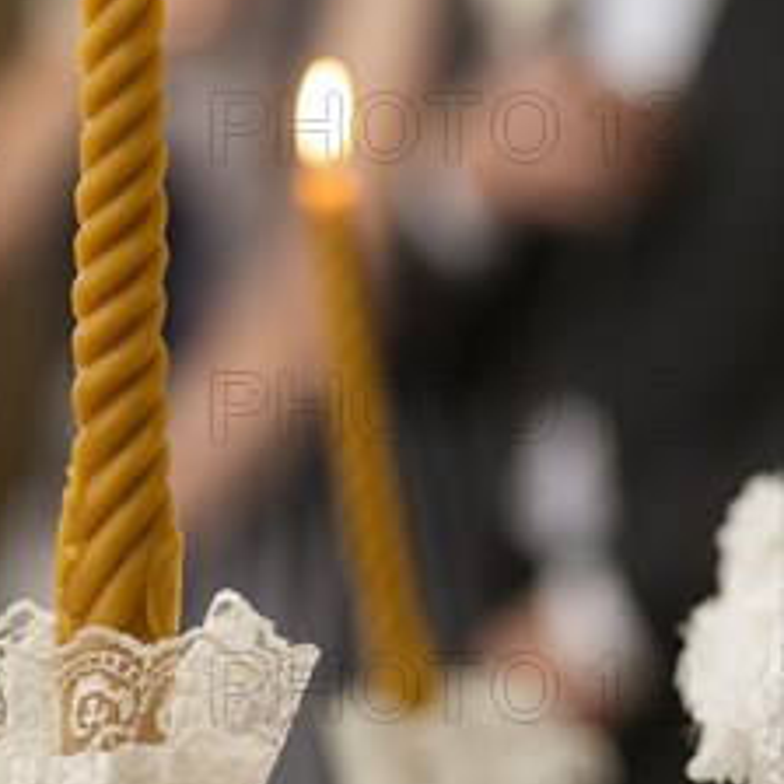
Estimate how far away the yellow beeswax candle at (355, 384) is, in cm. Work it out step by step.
Edge pixels: (311, 62), (404, 710)
True span ≈ 17.3 cm
Span in pixels = √((404 − 311)² + (710 − 62)²) = 655 px
Focal length ≈ 6160 px
Distance = focal length × true span ÷ span in pixels = 6160 × 17.3 ÷ 655 = 162.7 cm
